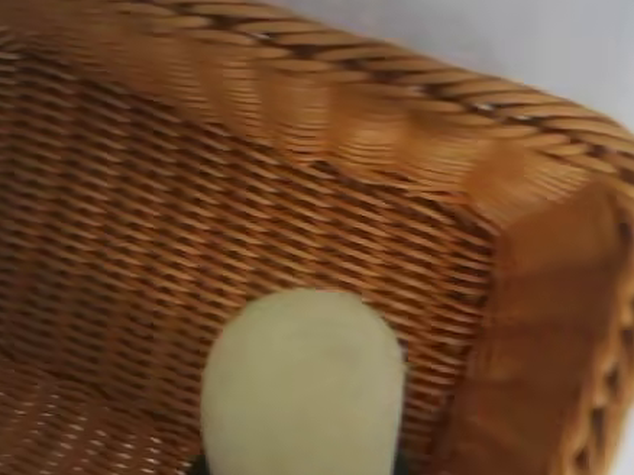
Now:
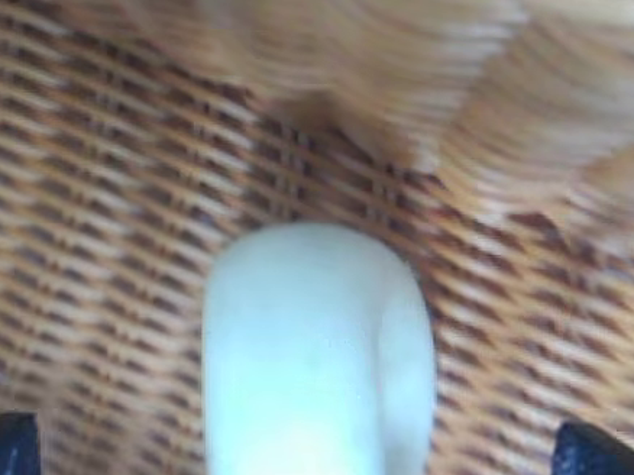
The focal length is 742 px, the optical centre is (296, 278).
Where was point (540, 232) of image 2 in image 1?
[329, 174]
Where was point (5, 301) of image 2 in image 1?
[43, 229]
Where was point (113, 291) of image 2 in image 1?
[104, 220]
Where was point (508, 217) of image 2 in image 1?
[309, 166]
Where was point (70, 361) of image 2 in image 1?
[80, 262]
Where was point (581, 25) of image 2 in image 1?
[264, 61]
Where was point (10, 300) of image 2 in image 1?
[47, 228]
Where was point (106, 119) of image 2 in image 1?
[97, 123]
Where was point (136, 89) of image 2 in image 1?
[112, 106]
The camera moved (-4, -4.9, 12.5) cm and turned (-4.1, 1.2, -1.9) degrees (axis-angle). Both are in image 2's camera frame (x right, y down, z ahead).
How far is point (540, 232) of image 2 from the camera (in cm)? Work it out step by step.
Match in image 1: (329, 174)
Lens distortion: small
Corrected for the turn = (329, 174) rotated by (4.1, -1.2, 1.9) degrees = (318, 120)
Disparity in x = 318 - 540 = -222 px
Pixels from centre = 318 - 296 = 22 px
Depth = (focal length * move right - pixels from centre * move ahead) / disparity = (742 * (-4) - 22 * 12.5) / (-222) = (-2968 - 275) / (-222) = -3243 / (-222) = 14.6 cm
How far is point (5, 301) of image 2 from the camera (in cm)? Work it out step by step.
Match in image 1: (43, 229)
Lens distortion: small
Corrected for the turn = (43, 229) rotated by (4.1, -1.2, 1.9) degrees = (26, 166)
Disparity in y = 166 - 301 = -135 px
Pixels from centre = 166 - 278 = -112 px
Depth = (focal length * move down - pixels from centre * move ahead) / disparity = (742 * (-4.9) - (-112) * 12.5) / (-135) = (-3635.8 - (-1400)) / (-135) = -2235.8 / (-135) = 16.6 cm
